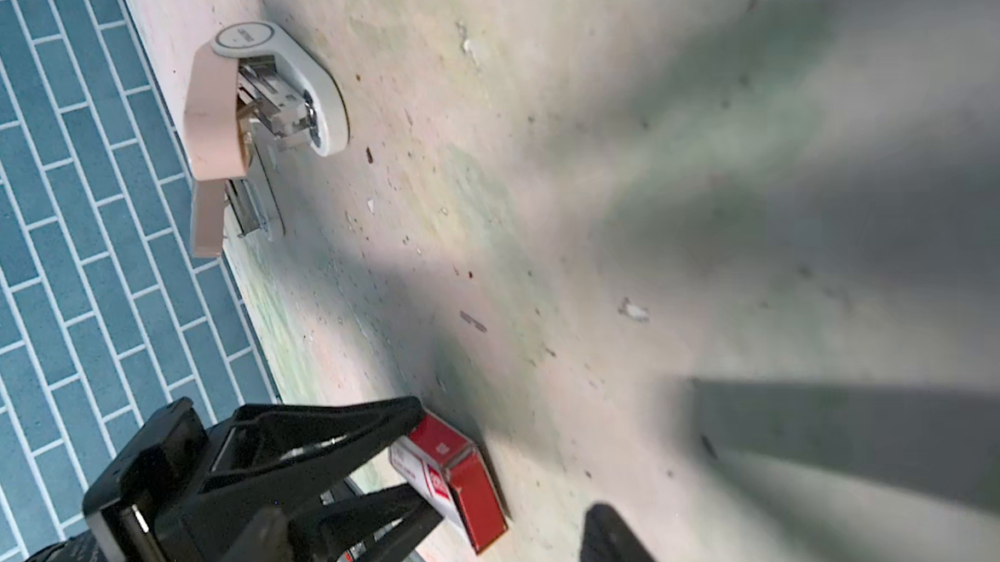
<question>If the gripper moved a little to the left in this view, would it get closer to the stapler?</question>
<answer>Yes</answer>
<question>For 'the gripper does not have the stapler on its ___ side' to be inaccurate in the camera view, which word goes in the blank, left or right?</question>
<answer>Left</answer>
